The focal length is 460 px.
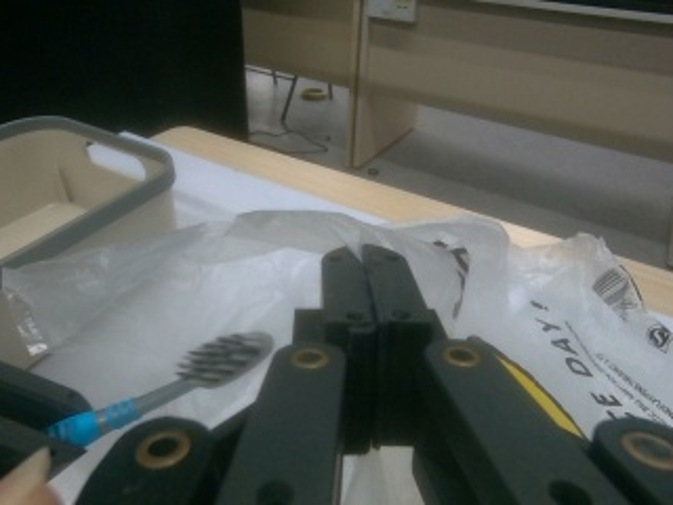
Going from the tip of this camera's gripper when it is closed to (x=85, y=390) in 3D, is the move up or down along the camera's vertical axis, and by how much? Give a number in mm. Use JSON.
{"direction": "down", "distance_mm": 83}

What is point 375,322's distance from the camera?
8.2cm

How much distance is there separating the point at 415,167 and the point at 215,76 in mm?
1033

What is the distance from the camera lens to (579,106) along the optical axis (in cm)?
141.5

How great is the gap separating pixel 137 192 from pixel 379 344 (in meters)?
0.29

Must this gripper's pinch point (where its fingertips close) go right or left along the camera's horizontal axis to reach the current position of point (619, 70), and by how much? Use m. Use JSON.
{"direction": "right", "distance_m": 0.793}

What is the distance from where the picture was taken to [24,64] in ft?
3.14

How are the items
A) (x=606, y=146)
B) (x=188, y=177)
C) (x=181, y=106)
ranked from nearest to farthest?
(x=188, y=177) < (x=181, y=106) < (x=606, y=146)

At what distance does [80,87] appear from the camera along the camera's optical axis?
1042mm

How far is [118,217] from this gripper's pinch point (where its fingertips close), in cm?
25.8

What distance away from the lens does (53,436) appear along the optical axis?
0.15 meters

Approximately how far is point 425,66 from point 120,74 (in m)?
0.99

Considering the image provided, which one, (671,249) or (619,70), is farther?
(671,249)

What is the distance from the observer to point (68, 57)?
100.0 cm

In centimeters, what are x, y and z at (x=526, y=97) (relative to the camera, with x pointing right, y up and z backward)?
(60.5, 49.3, -147.5)

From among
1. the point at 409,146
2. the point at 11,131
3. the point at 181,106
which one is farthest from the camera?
the point at 409,146

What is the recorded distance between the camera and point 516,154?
2181mm

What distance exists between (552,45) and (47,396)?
155.2 centimetres

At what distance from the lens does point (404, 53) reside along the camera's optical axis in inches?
62.61

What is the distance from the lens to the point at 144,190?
1.075 ft

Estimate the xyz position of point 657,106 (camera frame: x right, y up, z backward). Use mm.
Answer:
(905, 413, -1318)

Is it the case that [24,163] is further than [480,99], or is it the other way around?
[480,99]

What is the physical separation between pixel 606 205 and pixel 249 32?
1.61 metres

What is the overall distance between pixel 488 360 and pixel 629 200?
217.8 cm

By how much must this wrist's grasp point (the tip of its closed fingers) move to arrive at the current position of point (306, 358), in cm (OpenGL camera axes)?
(-0.9, -1.0, 4.1)

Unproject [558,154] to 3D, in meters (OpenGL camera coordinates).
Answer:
(1.048, 0.463, -2.196)

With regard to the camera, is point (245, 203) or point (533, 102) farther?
point (533, 102)
